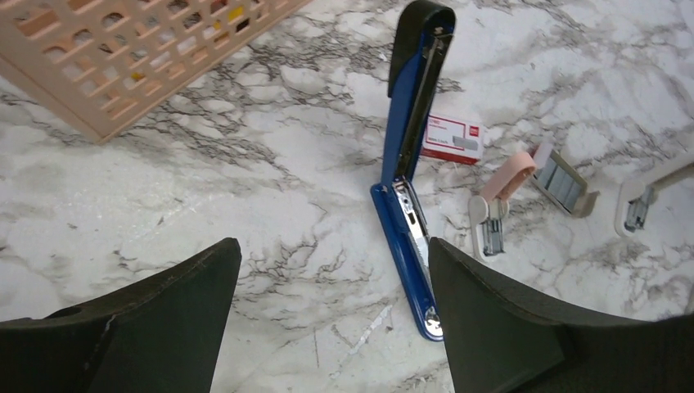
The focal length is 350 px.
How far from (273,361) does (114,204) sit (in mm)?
168

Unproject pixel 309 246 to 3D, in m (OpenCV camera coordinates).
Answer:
(-0.034, 0.039, 0.296)

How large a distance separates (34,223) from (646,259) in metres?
0.60

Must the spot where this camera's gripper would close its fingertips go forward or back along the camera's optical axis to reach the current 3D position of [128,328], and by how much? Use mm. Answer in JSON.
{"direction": "back", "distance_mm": 77}

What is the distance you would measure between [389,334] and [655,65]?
1.639 ft

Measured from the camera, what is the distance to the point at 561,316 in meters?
0.07

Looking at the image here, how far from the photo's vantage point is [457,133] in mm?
336

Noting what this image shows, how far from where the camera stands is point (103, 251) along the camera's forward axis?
250mm

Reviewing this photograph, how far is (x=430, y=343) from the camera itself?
0.32 meters

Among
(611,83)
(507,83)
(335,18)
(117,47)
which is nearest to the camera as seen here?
(117,47)

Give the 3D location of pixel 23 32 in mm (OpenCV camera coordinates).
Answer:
(-142, -73, 153)

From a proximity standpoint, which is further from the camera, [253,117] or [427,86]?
[253,117]

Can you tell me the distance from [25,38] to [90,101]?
0.216ft

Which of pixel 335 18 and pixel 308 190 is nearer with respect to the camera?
pixel 308 190

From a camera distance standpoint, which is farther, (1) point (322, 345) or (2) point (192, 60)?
(1) point (322, 345)

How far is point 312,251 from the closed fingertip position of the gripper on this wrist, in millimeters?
151

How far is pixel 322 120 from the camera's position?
0.31 meters

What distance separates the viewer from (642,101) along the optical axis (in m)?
0.45

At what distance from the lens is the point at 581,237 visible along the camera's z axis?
1.291ft

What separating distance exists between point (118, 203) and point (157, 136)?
5.7 cm

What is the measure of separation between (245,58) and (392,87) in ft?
0.45

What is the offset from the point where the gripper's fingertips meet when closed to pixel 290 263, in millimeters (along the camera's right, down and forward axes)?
(-41, 32, 141)

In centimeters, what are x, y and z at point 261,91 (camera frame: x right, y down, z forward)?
(-7.5, -9.2, 29.7)

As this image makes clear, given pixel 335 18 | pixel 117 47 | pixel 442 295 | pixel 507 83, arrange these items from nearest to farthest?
pixel 442 295 → pixel 117 47 → pixel 335 18 → pixel 507 83

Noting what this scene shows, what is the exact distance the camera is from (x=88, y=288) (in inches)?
9.62

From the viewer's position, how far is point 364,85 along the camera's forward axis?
1.076 ft

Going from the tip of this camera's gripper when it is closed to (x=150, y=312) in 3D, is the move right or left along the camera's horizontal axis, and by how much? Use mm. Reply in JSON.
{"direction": "left", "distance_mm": 39}
